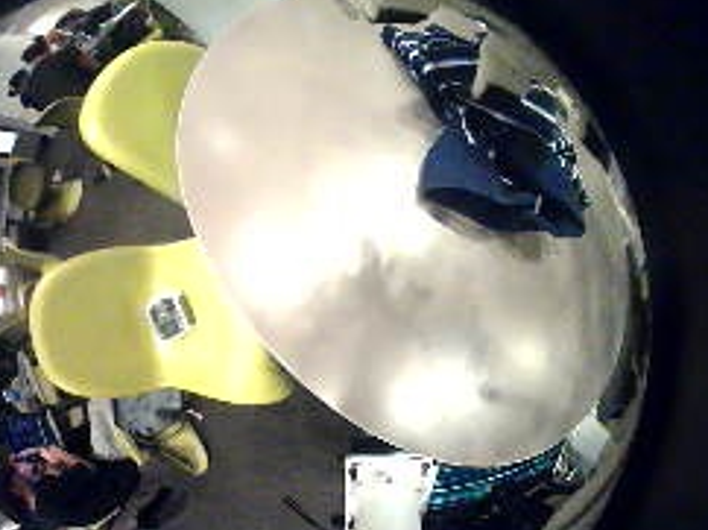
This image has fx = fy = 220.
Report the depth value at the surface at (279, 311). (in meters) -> The depth is 0.204m.
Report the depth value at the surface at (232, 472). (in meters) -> The depth is 0.793m.
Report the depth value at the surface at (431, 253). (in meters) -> The depth is 0.214m.
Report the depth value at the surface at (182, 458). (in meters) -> The depth is 0.657m.
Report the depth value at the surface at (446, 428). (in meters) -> The depth is 0.197m.
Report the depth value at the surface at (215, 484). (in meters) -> The depth is 0.762m.
